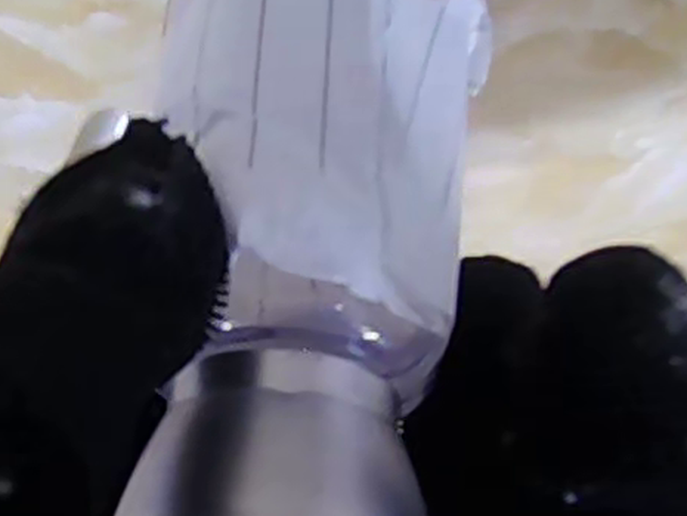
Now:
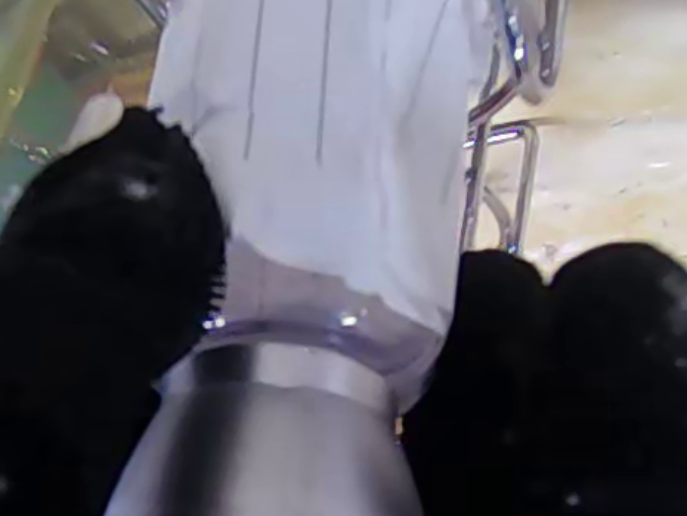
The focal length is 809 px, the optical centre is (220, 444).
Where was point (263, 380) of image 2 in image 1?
moved
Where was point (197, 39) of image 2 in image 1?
moved
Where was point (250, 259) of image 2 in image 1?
moved
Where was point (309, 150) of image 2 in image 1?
moved
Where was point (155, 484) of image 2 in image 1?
moved
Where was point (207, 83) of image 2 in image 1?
moved
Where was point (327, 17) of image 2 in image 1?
moved
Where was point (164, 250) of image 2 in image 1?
on the gripper
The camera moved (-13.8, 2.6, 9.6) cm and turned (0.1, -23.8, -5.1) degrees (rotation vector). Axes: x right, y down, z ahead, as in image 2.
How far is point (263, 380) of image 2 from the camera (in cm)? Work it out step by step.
Same point in image 1: it moved, so can't triangulate
Depth by eye ≈ 10.0 cm
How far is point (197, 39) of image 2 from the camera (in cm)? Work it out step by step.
Same point in image 1: it moved, so can't triangulate
Depth by eye ≈ 12.0 cm
